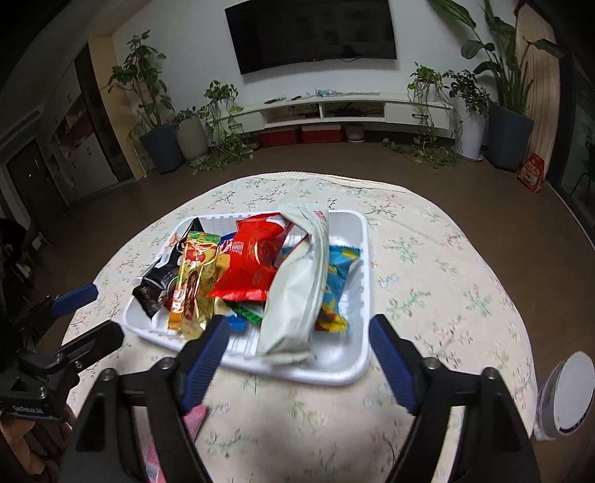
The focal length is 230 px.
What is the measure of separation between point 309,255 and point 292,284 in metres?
0.025

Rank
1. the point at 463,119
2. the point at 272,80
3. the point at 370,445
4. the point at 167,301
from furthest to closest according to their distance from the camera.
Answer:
1. the point at 272,80
2. the point at 463,119
3. the point at 167,301
4. the point at 370,445

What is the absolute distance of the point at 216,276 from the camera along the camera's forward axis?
8.66 inches

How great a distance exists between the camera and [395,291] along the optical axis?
0.218 metres

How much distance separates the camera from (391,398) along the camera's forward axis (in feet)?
0.494

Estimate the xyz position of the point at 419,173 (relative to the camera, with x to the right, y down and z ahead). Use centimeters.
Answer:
(77.9, -54.8, 125.0)

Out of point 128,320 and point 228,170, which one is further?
point 228,170

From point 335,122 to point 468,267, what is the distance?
5.866 feet

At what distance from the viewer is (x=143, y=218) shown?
4.910 feet

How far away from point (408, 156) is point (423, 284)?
62.23 inches

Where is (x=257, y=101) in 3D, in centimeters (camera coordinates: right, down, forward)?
(-37.2, -144.2, 171.1)

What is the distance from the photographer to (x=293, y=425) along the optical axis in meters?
0.149

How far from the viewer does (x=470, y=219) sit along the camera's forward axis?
92.5cm

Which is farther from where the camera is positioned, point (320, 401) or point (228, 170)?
point (228, 170)

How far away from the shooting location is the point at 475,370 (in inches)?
5.60

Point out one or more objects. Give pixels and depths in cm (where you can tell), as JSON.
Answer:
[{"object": "white pouch", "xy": [298, 290], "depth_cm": 15.4}, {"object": "white round container", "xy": [565, 394]}, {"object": "pink bar", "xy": [193, 420], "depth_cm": 14.5}]

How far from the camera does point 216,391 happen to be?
17.5 centimetres

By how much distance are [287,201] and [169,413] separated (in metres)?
0.335
